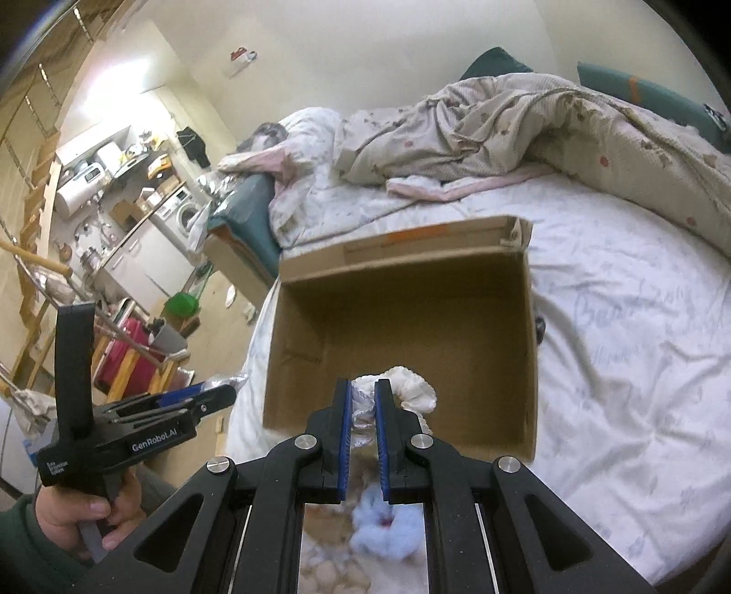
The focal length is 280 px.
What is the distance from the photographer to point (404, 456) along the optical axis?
0.254ft

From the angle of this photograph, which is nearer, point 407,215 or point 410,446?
point 410,446

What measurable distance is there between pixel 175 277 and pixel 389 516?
2.90 m

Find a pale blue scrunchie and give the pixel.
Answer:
(389, 521)

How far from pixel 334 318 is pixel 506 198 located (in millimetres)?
463

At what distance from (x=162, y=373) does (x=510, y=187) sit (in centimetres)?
181.4

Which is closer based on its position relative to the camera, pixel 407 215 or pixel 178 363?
pixel 407 215

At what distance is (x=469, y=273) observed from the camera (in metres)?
0.27

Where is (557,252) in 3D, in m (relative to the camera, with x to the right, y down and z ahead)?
(0.308, -0.102, 0.362)

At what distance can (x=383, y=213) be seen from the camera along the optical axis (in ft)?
2.22

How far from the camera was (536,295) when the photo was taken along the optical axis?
34.1 centimetres

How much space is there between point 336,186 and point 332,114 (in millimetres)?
565

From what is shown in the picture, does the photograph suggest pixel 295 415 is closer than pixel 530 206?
Yes

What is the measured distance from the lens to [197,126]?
7.885ft

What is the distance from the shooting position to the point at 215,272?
7.573ft

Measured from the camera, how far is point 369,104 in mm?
1243

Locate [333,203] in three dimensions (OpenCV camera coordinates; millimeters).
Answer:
(-95, -362, 841)

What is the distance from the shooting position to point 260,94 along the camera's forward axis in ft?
3.94

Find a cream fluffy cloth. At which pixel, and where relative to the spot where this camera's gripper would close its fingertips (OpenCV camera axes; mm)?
(411, 388), offset (24, 1, 14)
